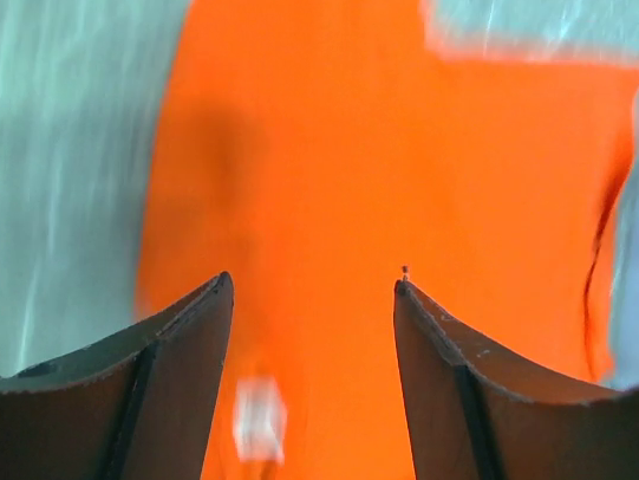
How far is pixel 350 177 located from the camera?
11.81 inches

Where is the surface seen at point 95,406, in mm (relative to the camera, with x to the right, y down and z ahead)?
(-32, 24, 66)

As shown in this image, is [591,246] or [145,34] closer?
[145,34]

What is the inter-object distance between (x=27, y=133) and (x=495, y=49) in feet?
1.14

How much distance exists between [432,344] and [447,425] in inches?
0.65

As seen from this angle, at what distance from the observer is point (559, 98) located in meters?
0.46

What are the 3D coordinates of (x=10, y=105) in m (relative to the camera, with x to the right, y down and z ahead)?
(-0.127, -0.055, 0.190)

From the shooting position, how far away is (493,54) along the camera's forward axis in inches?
14.91

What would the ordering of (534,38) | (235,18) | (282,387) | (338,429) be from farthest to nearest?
(534,38)
(338,429)
(282,387)
(235,18)

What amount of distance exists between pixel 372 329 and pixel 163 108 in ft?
0.67

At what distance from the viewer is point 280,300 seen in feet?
0.92

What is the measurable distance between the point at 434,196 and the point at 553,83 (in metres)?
0.21

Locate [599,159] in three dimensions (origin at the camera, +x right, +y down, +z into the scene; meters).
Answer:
(0.333, -0.096, 0.536)

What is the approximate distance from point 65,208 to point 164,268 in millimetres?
53

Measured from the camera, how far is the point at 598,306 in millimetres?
594

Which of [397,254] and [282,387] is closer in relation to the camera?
[282,387]

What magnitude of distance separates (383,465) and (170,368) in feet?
1.07

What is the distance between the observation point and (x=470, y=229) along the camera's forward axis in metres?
0.40

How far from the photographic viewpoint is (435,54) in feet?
1.10

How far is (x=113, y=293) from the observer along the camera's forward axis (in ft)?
0.74

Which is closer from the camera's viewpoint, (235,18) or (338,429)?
(235,18)

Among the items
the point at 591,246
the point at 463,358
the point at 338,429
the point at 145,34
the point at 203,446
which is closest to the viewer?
the point at 463,358

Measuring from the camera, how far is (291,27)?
25.7 cm
